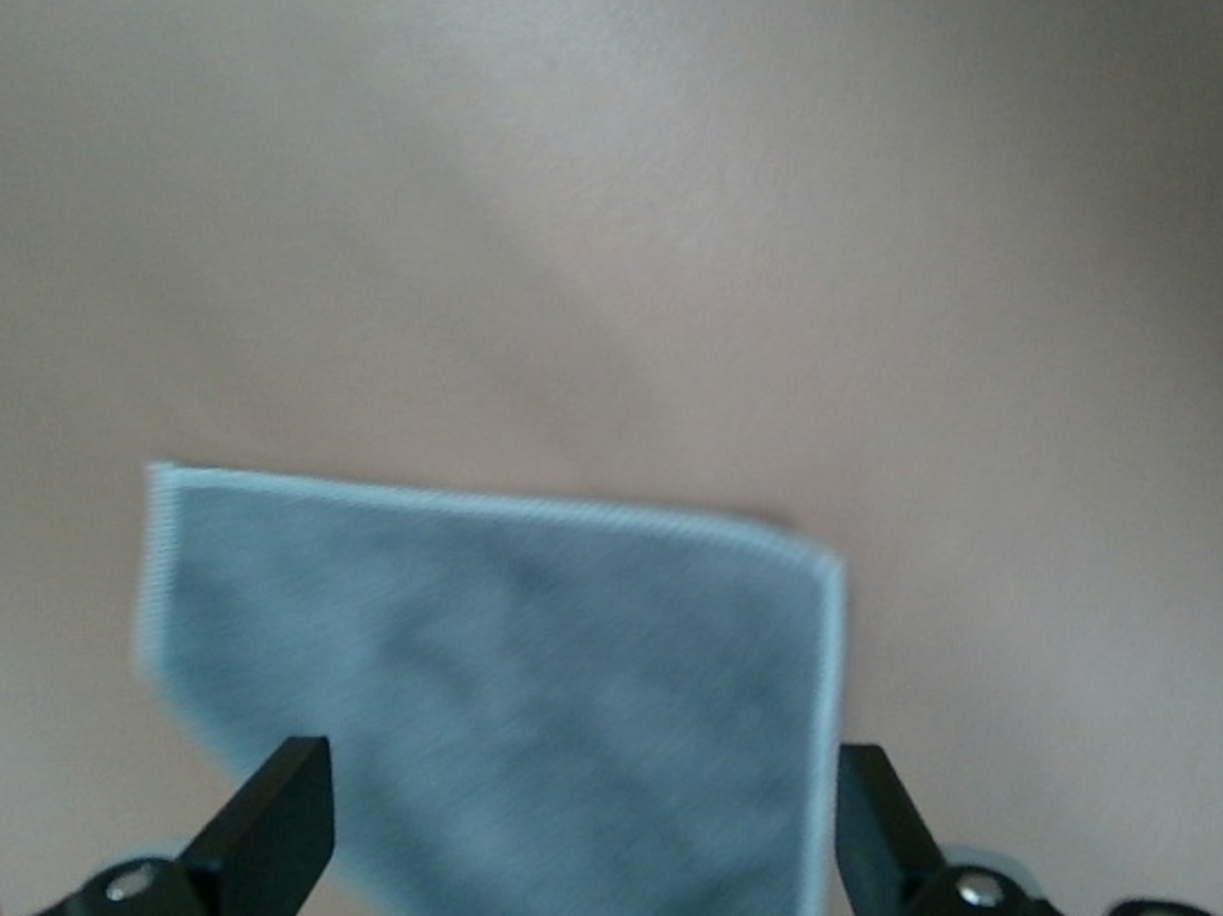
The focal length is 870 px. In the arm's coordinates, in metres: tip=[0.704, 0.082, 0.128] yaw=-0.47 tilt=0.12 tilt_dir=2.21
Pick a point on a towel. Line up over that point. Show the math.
Towel: pixel (572, 699)
Spot straight below the gripper: (653, 602)
Error right in the picture ≈ -0.028 m
Error up in the picture ≈ -0.033 m
Picture right, in the arm's axes = (cos(yaw), sin(yaw)) = (cos(-0.47), sin(-0.47)) = (0.892, -0.453)
Picture up, in the arm's axes = (-sin(yaw), cos(yaw)) = (0.453, 0.892)
Move = error right · picture right + error up · picture up = -0.028 · (0.892, -0.453) + (-0.033) · (0.453, 0.892) = (-0.040, -0.017) m
Goal = tip + move = (0.704, 0.082) + (-0.040, -0.017) = (0.664, 0.065) m
Length of the move = √((-0.040)² + (-0.017)²) = 0.043 m
Already lined up (within 0.02 m)? 0.043 ≥ 0.02, so no
